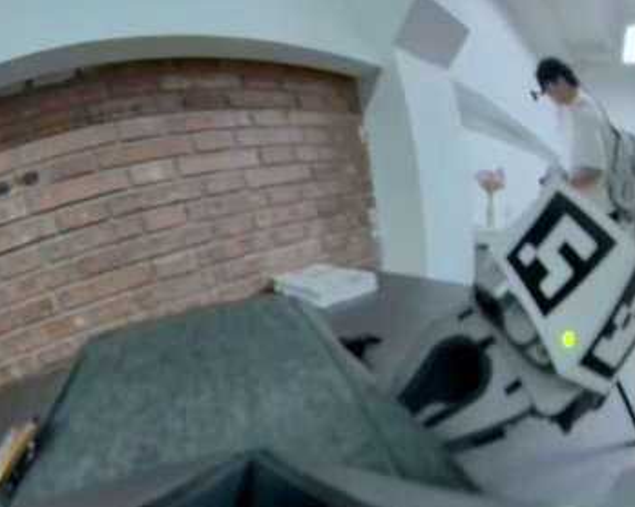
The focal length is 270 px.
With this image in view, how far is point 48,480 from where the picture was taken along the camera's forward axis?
5.8 cm

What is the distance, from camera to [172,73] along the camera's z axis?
605 millimetres

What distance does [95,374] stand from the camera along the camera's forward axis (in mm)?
120

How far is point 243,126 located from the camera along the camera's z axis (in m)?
0.737

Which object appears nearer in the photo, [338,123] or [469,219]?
[338,123]

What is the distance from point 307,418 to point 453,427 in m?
0.102

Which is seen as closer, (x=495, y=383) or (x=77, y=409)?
(x=77, y=409)

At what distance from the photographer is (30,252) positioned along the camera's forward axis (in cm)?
39.6

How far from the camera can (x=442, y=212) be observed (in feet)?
3.368

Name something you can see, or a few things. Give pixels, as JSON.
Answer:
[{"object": "person", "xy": [581, 123]}]

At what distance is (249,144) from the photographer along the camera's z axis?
0.748m

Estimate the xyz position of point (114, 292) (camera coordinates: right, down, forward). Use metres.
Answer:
(-0.467, 0.074, 0.518)

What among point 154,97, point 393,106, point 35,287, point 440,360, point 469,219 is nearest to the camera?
point 440,360

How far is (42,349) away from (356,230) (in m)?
1.023

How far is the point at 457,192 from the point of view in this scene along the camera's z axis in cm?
109.3

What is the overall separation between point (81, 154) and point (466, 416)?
30.32 inches

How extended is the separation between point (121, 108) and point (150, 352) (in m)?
0.663

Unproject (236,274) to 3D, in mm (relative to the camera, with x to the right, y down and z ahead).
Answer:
(-219, 53, 727)
